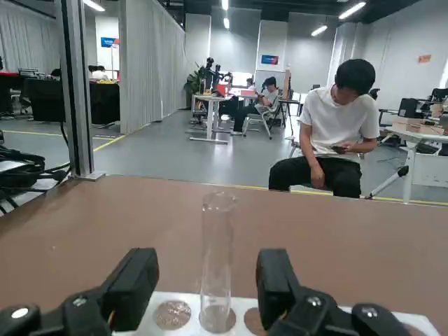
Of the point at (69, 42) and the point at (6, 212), the point at (69, 42) is higher.
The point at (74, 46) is twenty-eight centimetres above the table.
